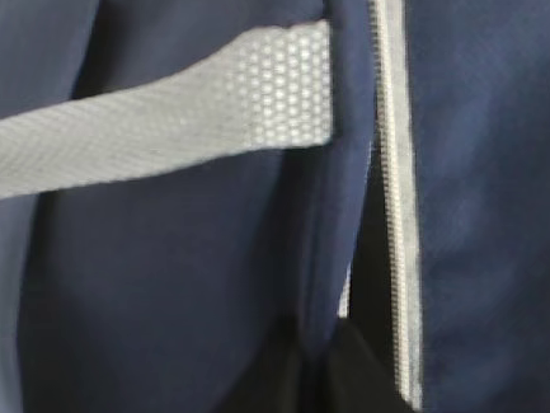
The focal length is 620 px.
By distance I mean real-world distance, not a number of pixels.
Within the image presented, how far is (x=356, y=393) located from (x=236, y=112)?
47 mm

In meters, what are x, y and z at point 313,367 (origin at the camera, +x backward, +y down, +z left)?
(-0.106, 0.027, -0.006)

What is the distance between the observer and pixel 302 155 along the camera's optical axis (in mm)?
107

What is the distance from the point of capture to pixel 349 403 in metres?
0.084

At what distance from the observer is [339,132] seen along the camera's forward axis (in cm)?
10.1

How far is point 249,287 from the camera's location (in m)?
0.120

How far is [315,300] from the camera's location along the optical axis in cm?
10.5

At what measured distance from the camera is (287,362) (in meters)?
0.096

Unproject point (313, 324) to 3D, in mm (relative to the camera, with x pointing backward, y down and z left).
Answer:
(-106, 20, -7)

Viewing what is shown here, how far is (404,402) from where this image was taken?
0.280 feet

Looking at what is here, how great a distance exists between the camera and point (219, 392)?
12.8cm

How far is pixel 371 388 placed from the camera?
0.292 feet

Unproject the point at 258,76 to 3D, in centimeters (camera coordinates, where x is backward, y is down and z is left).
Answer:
(-9.8, -2.0, 0.3)
